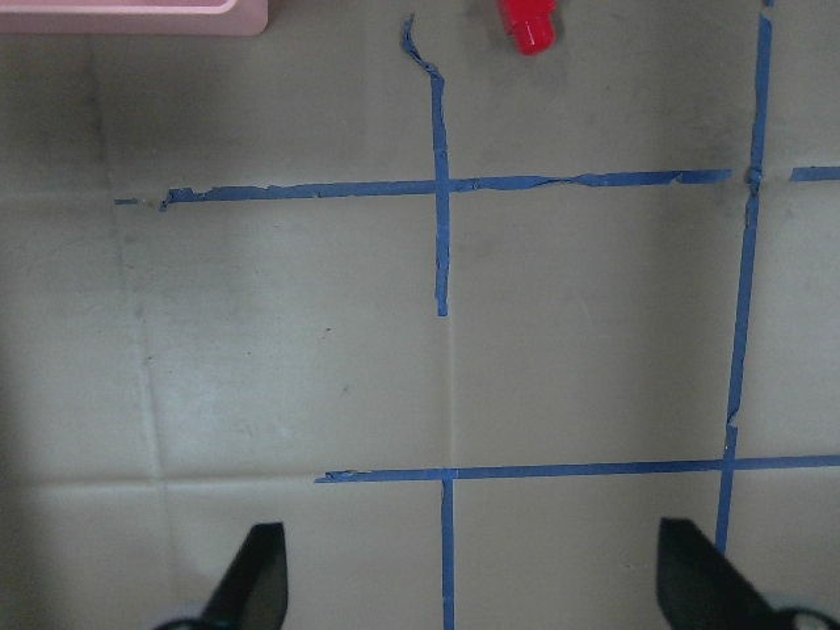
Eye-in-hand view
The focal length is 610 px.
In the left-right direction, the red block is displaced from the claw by 5.7 cm to the right.
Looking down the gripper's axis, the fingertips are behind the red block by 27.8 cm.
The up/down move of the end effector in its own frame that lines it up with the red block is 22.5 cm up.
